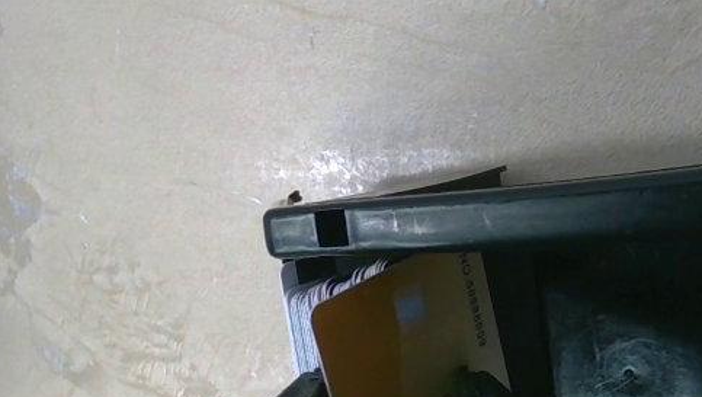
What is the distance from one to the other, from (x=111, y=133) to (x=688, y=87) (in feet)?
0.725

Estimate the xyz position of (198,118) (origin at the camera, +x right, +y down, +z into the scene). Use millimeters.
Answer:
(-57, -30, 245)

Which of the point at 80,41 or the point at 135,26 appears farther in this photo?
the point at 80,41

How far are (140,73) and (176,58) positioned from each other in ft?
0.070

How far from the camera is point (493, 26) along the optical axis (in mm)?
176

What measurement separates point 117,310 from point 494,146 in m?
0.195

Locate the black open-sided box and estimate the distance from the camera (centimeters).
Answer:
(648, 208), 9.3 centimeters

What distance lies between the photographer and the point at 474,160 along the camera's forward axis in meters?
0.184

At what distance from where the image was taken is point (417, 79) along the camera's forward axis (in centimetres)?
19.1

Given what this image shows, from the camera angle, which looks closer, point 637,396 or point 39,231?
point 637,396

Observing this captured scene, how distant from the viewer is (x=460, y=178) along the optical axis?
18.8cm

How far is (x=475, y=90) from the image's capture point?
0.596 ft

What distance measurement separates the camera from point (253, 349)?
0.247 metres

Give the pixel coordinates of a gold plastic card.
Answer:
(406,330)

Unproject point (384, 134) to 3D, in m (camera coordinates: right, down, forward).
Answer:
(0.011, -0.020, 0.201)

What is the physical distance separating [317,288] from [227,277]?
0.112 m

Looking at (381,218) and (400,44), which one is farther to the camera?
(400,44)

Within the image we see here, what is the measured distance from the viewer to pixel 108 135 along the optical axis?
10.85 inches

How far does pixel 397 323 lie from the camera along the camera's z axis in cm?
13.2
